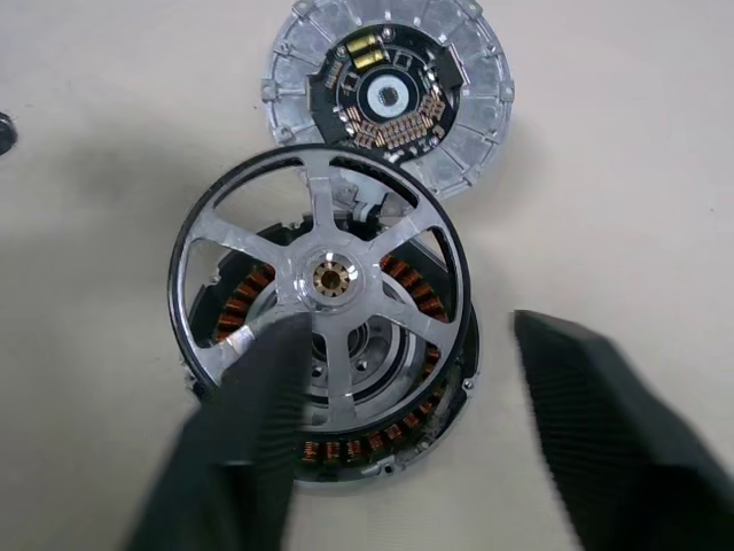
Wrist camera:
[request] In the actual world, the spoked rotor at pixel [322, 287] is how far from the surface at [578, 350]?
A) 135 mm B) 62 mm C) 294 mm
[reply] B)
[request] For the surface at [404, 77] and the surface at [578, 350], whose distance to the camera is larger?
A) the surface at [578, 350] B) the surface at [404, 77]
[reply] B)
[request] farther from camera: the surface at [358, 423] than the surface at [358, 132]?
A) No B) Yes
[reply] A)
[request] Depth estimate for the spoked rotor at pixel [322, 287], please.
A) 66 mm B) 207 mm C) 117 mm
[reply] C)
